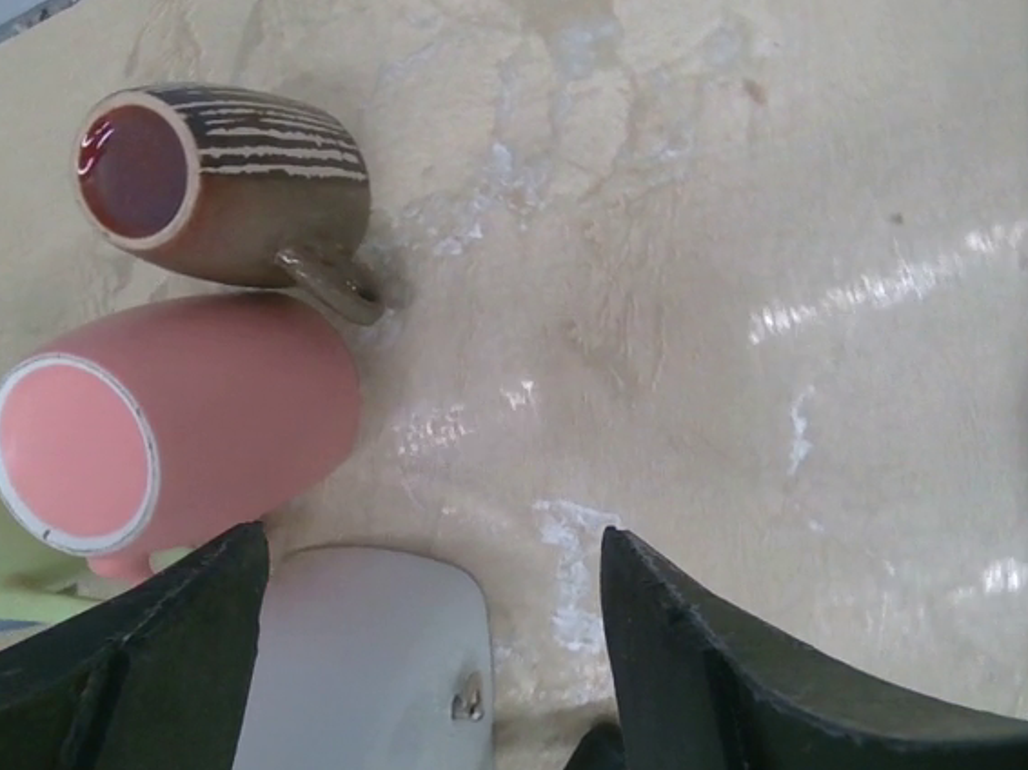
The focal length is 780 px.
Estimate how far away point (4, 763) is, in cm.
6.3
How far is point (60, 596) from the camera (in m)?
0.254
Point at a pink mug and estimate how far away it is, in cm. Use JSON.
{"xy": [177, 420], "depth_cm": 21.0}
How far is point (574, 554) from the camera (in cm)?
28.6
